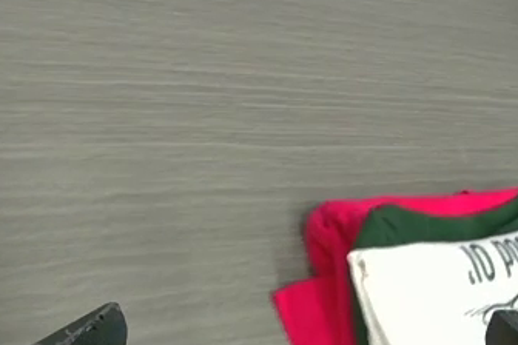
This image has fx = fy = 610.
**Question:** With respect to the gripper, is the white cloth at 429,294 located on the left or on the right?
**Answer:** right

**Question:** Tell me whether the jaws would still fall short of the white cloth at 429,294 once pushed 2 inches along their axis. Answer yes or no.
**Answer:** yes

